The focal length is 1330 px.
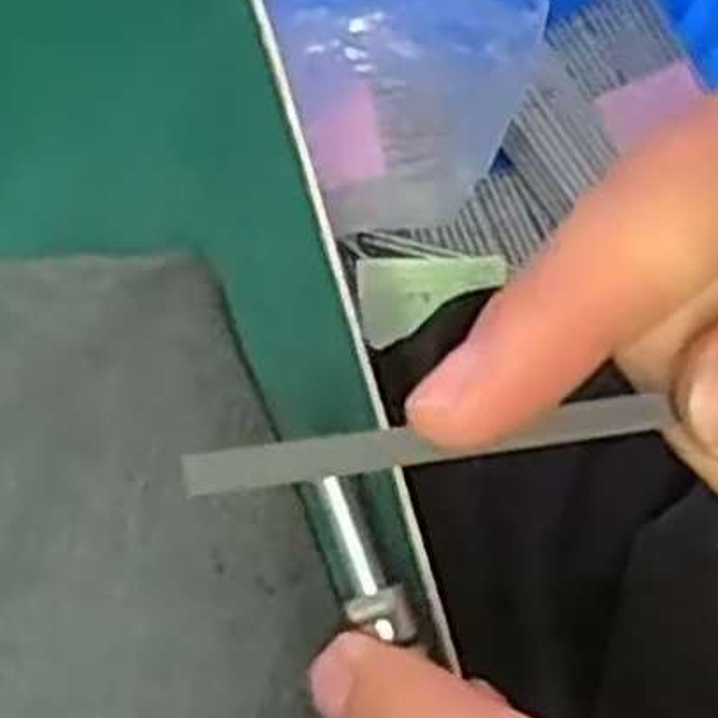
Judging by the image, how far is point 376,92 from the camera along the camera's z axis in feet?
2.593

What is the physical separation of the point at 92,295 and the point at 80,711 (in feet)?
0.195

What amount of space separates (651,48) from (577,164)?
112 millimetres

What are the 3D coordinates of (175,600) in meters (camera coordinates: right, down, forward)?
(-0.026, 0.034, 0.185)

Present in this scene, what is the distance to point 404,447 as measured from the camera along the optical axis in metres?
0.164

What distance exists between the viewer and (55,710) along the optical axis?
7.14 inches

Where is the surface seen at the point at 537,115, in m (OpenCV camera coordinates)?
(0.110, -0.152, 0.874)

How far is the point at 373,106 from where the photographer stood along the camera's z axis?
0.792m

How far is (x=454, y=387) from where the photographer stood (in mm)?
160

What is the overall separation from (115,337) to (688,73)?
75.8cm

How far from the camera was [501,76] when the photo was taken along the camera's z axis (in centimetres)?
85.4

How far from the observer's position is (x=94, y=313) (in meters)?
0.189

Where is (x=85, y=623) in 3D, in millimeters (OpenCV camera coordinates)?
(-39, 37, 184)

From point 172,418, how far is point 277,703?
0.043m

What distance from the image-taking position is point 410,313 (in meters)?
0.826

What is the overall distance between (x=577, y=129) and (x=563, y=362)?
0.751 m

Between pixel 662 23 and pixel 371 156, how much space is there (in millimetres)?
252

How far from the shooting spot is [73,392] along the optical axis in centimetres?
18.8
